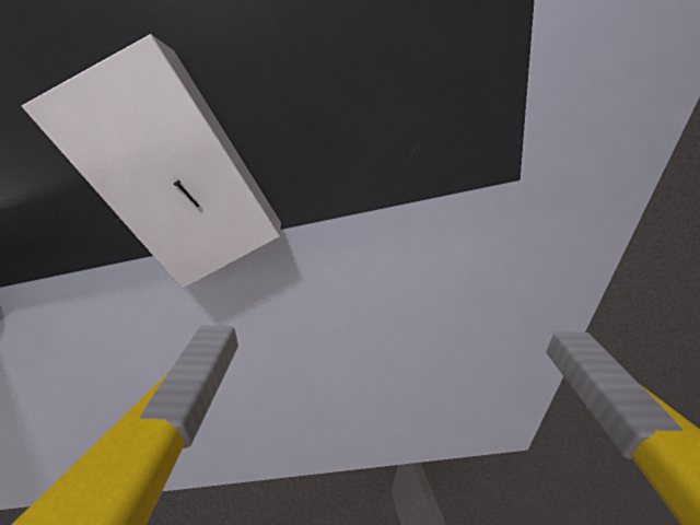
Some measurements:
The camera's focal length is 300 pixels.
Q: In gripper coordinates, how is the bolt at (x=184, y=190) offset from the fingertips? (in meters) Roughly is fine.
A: left: 0.13m / up: 0.00m / forward: 0.14m
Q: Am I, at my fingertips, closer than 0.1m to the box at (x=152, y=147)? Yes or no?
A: no
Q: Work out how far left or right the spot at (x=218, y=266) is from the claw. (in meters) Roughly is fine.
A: left: 0.12m
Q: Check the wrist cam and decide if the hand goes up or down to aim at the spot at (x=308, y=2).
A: up
